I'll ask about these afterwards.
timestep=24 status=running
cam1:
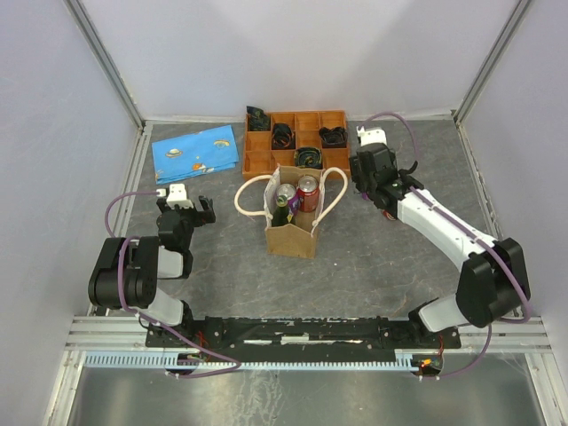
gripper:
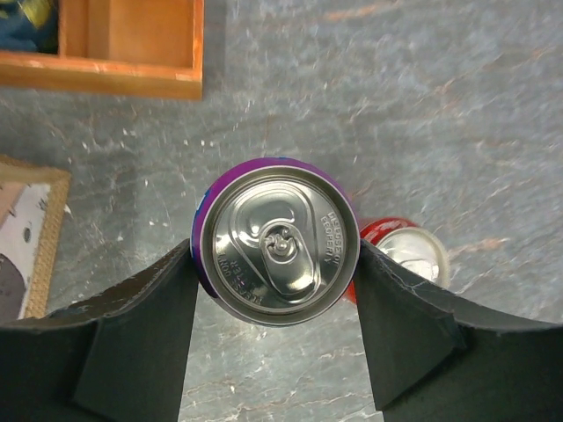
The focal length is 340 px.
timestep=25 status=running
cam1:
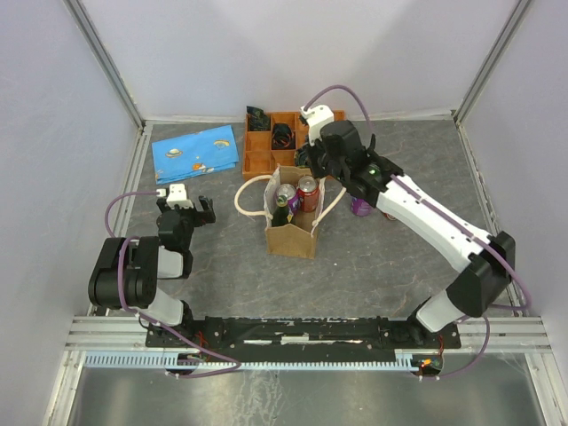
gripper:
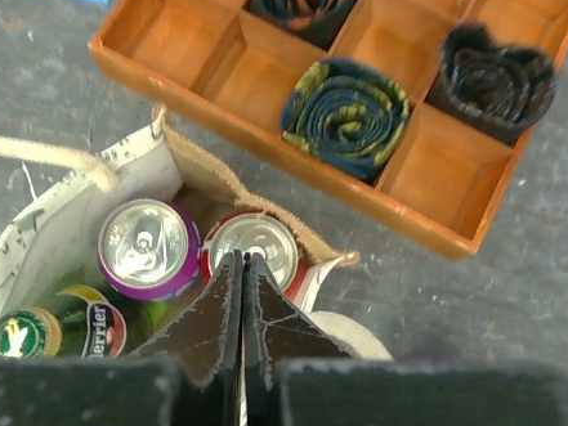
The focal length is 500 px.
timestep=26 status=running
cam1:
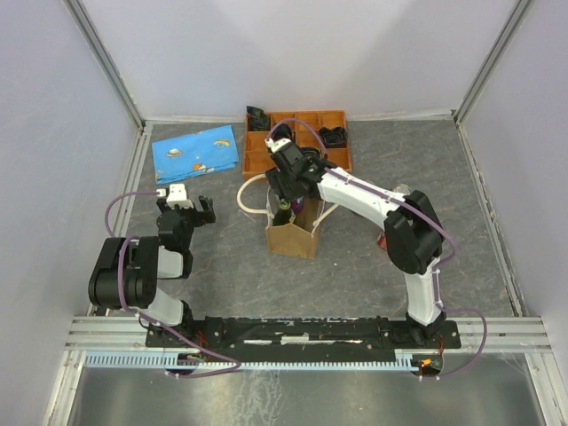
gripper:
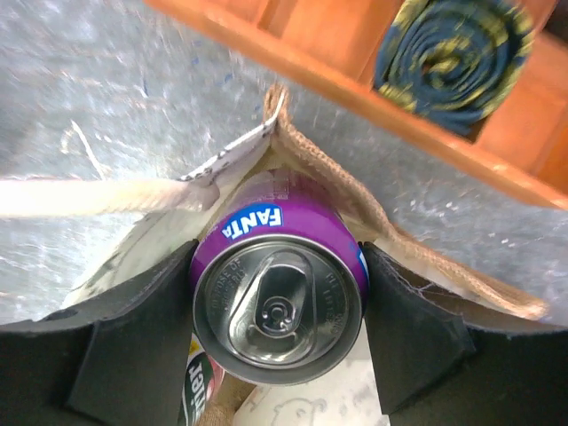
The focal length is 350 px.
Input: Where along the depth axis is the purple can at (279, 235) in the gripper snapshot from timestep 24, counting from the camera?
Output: 11.9 cm
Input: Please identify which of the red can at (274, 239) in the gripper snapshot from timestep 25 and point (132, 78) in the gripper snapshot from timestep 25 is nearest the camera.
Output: the red can at (274, 239) in the gripper snapshot from timestep 25
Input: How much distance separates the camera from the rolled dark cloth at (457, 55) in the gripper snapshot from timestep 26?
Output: 23.8 cm
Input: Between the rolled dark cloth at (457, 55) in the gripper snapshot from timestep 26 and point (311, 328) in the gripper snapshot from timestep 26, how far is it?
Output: 22.4 cm
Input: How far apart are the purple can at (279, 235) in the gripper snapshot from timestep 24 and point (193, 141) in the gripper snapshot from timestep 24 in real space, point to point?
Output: 18.9 cm
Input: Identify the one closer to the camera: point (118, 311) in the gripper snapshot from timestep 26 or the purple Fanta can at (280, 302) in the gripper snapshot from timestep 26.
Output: point (118, 311) in the gripper snapshot from timestep 26
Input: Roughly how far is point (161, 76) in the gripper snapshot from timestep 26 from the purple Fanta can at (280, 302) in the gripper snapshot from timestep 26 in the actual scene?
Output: 22.1 cm
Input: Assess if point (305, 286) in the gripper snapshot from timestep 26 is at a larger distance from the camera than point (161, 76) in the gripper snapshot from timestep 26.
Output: no
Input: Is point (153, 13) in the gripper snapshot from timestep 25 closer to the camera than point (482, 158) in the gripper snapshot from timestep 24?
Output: no
